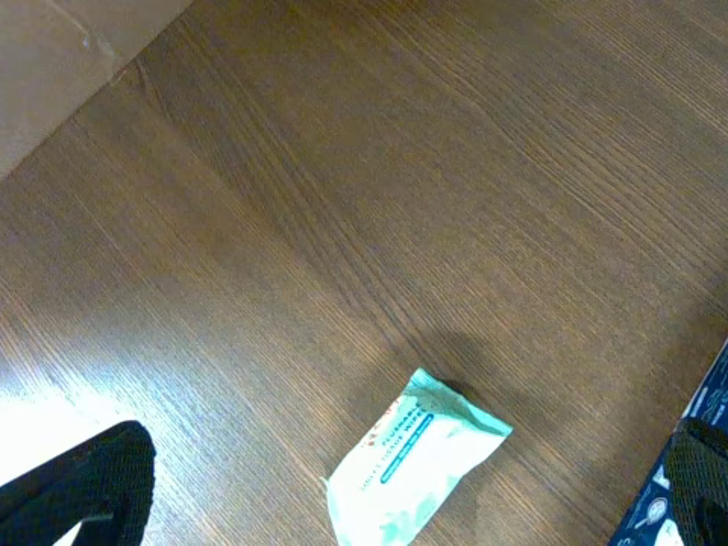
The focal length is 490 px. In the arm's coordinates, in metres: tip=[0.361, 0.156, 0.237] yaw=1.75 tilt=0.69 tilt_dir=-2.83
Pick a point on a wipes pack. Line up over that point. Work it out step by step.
Wipes pack: at (433, 437)
Going straight down, the gripper lands at: (464, 408)
Gap right in the image ≈ -0.018 m
Gap up in the image ≈ -0.016 m
Image right, in the arm's axes = (cos(yaw), sin(yaw)) = (cos(1.75), sin(1.75)) = (-0.178, 0.984)
Image up, in the arm's axes = (-sin(yaw), cos(yaw)) = (-0.984, -0.178)
Move = gap right × image right + gap up × image up = -0.018 × (-0.178, 0.984) + (-0.016) × (-0.984, -0.178) = (0.019, -0.015) m
Goal = tip + move = (0.361, 0.156) + (0.019, -0.015) = (0.380, 0.141) m
Distance to move = √(0.019² + (-0.015)²) = 0.024 m
Lined up already (within 0.02 m)? 0.024 ≥ 0.02, so no
